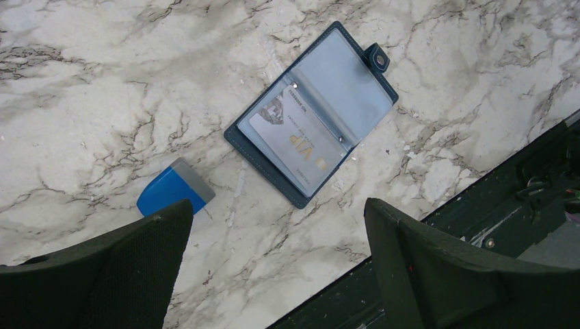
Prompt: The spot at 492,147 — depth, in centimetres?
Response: ~36.4 cm

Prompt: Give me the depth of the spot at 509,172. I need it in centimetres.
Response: ~37.5 cm

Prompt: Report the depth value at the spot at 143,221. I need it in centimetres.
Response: ~10.8 cm

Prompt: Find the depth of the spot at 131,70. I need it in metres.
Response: ~0.239 m

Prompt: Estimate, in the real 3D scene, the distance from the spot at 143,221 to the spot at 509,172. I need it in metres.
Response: ~0.426 m

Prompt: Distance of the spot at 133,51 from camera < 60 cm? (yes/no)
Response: yes

